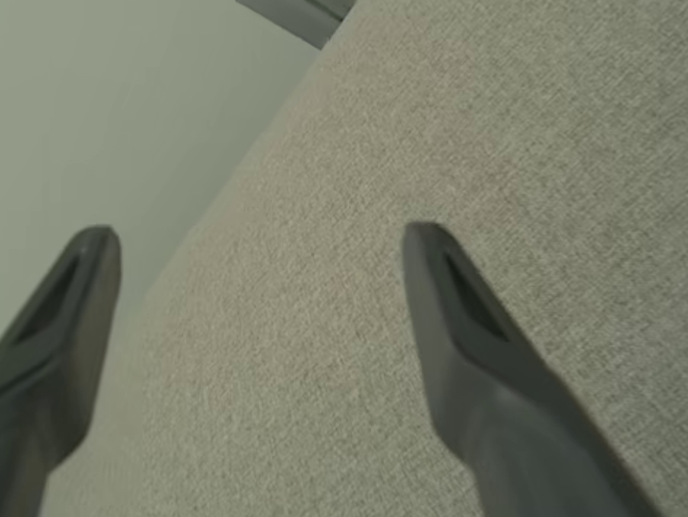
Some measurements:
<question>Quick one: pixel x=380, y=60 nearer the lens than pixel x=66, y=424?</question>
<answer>no</answer>
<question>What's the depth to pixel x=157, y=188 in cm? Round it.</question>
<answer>77</answer>
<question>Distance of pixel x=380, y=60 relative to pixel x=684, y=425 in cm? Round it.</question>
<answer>22</answer>
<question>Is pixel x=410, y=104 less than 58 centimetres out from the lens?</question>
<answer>yes</answer>
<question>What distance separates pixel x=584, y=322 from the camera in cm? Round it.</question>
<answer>21</answer>
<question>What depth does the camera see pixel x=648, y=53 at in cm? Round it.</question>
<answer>22</answer>
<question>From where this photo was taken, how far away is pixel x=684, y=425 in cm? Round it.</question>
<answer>18</answer>
